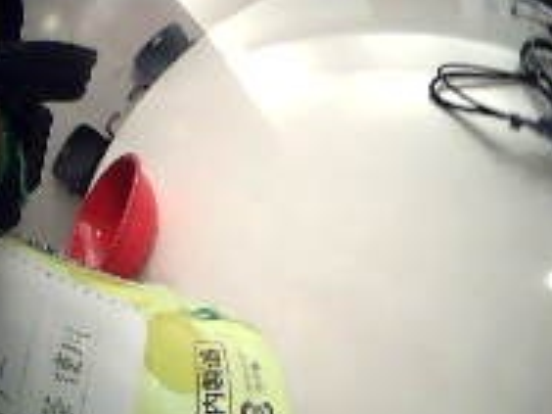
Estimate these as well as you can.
How far is the spot at pixel [318, 121] from the spot at pixel [359, 365] in cm? A rough figure will do.
The segment joining the spot at pixel [318, 121] and the spot at pixel [359, 365] has a length of 17cm.

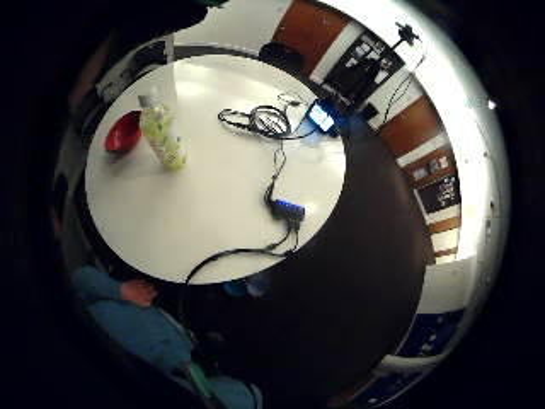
How far is the spot at pixel [235, 150] from the spot at pixel [254, 225] in cm? A rough figure will do.
The segment joining the spot at pixel [235, 150] and the spot at pixel [254, 225] has a length of 22cm.

